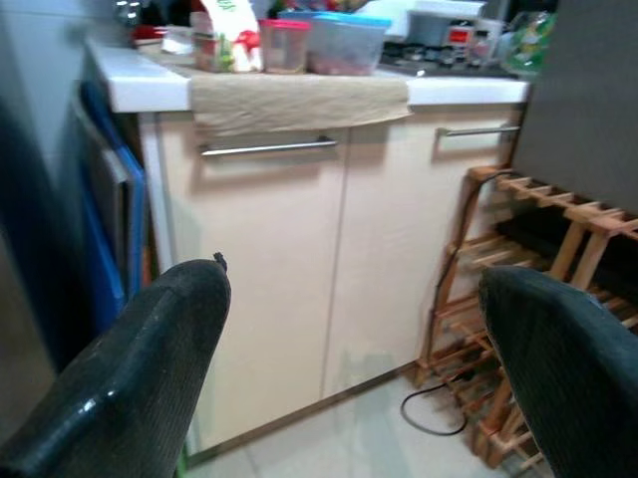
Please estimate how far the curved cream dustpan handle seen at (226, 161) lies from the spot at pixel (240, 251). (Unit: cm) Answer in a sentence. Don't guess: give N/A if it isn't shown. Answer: N/A
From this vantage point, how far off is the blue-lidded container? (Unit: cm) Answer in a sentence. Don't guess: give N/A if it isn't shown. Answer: The depth is 59.9 cm.
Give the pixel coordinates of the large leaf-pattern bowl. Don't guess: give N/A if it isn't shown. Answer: N/A
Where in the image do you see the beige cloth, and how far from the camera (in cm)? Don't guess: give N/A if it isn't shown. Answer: (300, 99), 55.5 cm
